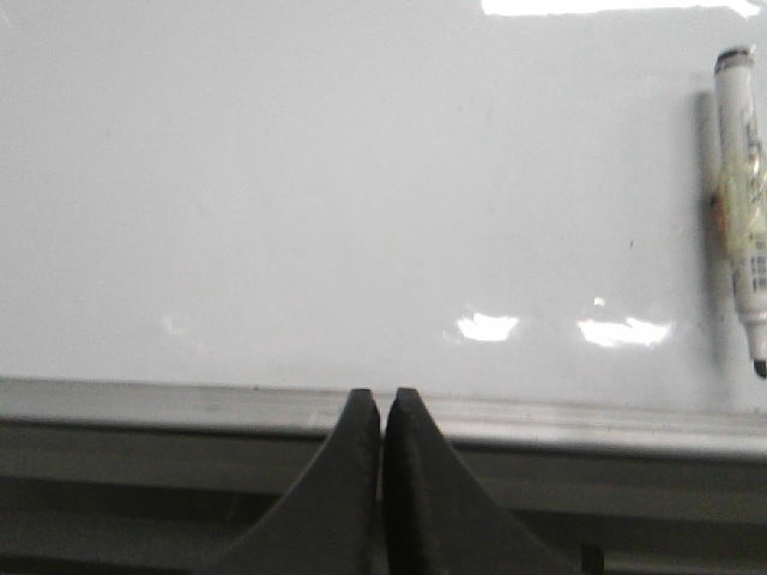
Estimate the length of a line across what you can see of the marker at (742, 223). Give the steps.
True span ≈ 12.6 cm
Endpoints: (738, 47), (746, 337)
Apparent span = √((746 - 738)² + (337 - 47)²) = 290 px
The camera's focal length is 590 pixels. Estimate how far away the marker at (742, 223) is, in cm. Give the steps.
Distance from the camera = focal length × true span / apparent span = 590 × 12.6 / 290 = 25.6 cm
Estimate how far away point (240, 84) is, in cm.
30.2
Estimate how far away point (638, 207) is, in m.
0.275
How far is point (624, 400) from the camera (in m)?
0.265
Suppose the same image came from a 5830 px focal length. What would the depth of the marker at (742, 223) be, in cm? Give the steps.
Distance from the camera = focal length × true span / apparent span = 5830 × 12.6 / 290 = 253.3 cm
